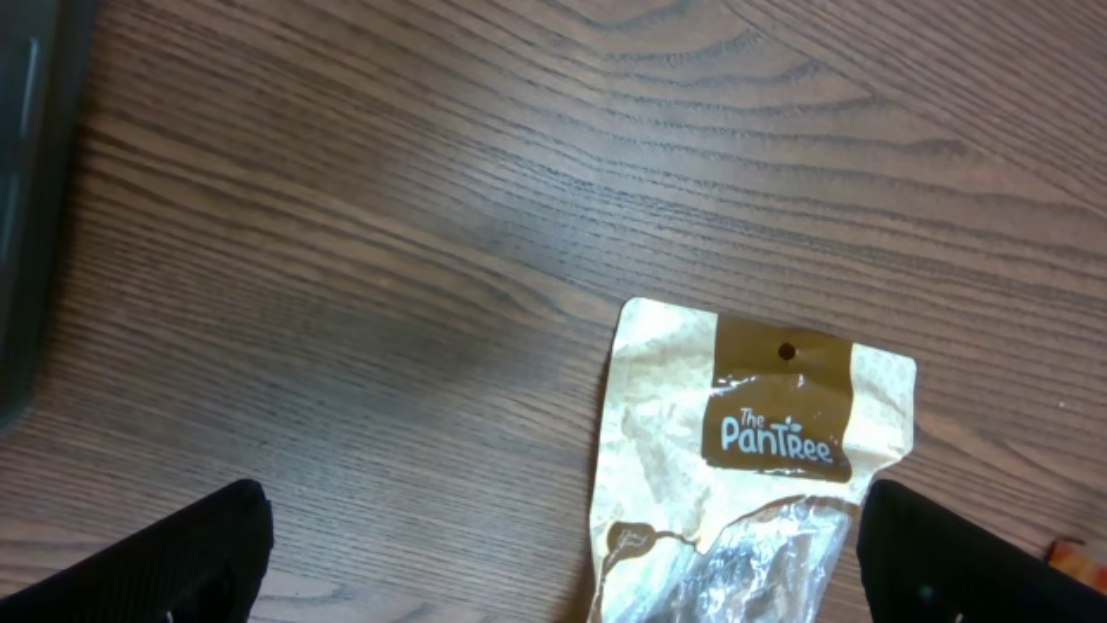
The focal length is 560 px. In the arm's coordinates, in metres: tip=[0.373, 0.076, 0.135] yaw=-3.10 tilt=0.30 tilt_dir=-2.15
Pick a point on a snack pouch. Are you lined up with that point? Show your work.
Snack pouch: at (758, 412)
Spot straight below the gripper: (490, 322)
Offset right in the picture ≈ 0.121 m
Offset up in the picture ≈ -0.045 m
Picture right, in the arm's axes = (cos(yaw), sin(yaw)) = (cos(-3.10), sin(-3.10)) = (-0.999, -0.042)
Picture up, in the arm's axes = (-sin(yaw), cos(yaw)) = (0.042, -0.999)
Move = offset right × picture right + offset up × picture up = 0.121 × (-0.999, -0.042) + (-0.045) × (0.042, -0.999) = (-0.123, 0.040) m
Goal = tip + move = (0.373, 0.076) + (-0.123, 0.040) = (0.250, 0.116) m
Distance to move = √((-0.123)² + 0.040²) = 0.129 m
Lined up (within 0.02 m)? 0.129 ≥ 0.02, so no
